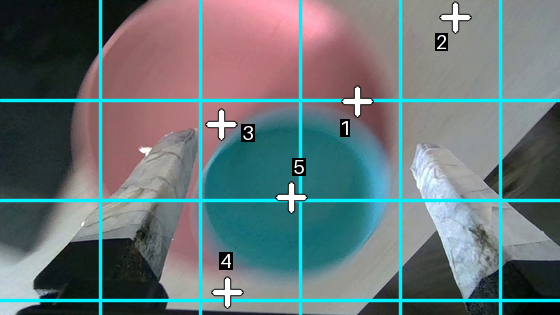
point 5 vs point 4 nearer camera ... point 5
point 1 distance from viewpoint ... 215 mm
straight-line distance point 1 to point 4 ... 203 mm
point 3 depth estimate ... 214 mm
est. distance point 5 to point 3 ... 77 mm
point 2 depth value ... 206 mm
